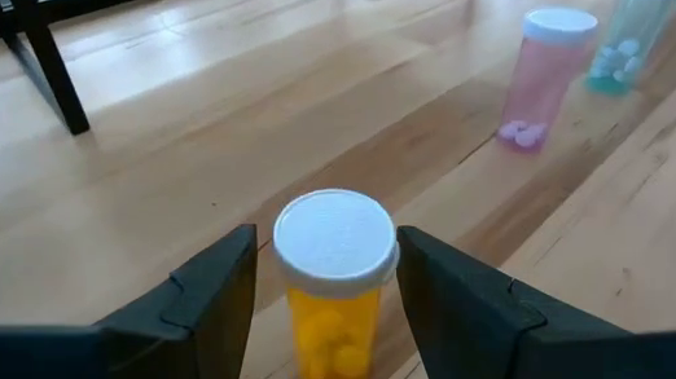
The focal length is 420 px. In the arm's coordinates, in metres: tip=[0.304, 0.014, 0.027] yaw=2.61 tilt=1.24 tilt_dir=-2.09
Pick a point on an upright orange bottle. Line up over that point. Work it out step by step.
Upright orange bottle: at (332, 292)
Where the gripper would land: (334, 246)
Gap right in the image ~ -0.003 m
Gap up in the image ~ -0.025 m
Image right, in the arm's axes = (cos(yaw), sin(yaw)) = (cos(2.61), sin(2.61)) = (-0.862, 0.507)
Image up, in the arm's axes = (-sin(yaw), cos(yaw)) = (-0.507, -0.862)
Move = gap right * image right + gap up * image up = -0.003 * (-0.862, 0.507) + (-0.025) * (-0.507, -0.862) = (0.015, 0.020) m
New position = tip + move = (0.304, 0.014) + (0.015, 0.020) = (0.319, 0.034) m
Distance to move = sqrt(0.015**2 + 0.020**2) = 0.025 m
Lined up already (within 0.02 m)? 0.025 >= 0.02, so no
